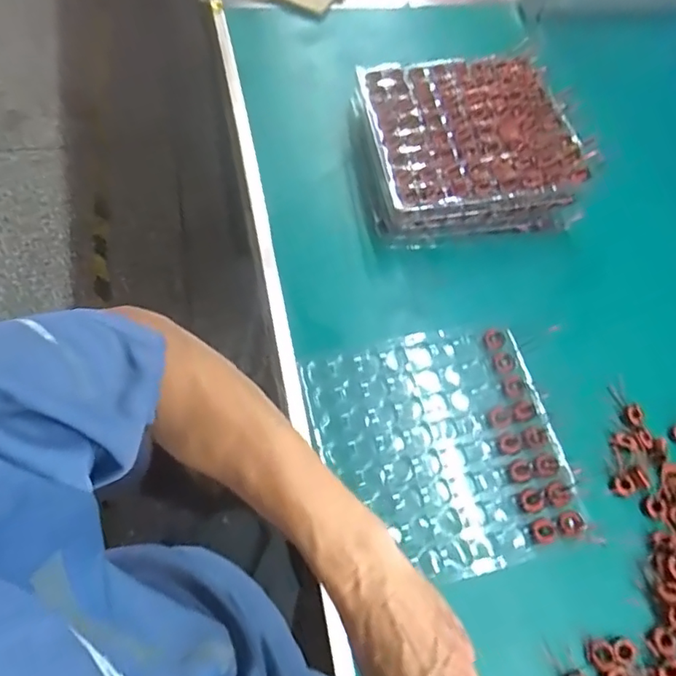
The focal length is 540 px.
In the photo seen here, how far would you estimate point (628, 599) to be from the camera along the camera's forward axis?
0.58m

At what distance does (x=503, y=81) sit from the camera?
2.694ft

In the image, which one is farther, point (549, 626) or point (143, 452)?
point (143, 452)

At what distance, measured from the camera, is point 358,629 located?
324 millimetres

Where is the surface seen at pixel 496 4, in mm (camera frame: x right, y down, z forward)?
(319, -671, 1088)

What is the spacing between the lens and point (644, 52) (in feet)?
3.39

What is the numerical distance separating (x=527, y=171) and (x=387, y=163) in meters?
0.19

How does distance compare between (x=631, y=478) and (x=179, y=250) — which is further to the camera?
(x=179, y=250)

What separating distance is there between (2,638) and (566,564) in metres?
0.56

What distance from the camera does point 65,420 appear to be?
26.2 cm

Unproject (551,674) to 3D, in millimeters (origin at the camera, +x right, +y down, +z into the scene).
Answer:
(214, 337, 546)

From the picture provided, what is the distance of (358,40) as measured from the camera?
3.264 feet

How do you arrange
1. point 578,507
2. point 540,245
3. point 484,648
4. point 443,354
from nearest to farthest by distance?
point 484,648
point 578,507
point 443,354
point 540,245

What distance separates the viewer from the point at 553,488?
2.052 ft

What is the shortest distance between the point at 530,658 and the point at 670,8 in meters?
1.23

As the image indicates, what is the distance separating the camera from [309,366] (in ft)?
2.19

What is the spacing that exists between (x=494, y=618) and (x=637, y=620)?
155 mm

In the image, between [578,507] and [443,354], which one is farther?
[443,354]

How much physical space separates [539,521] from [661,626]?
0.519 feet

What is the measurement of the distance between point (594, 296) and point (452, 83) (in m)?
0.39

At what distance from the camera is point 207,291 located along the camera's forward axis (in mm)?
1516

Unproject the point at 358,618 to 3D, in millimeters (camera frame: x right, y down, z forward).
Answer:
(12, 167, 324)

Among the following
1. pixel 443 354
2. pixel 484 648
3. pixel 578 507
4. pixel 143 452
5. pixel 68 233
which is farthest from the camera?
pixel 68 233
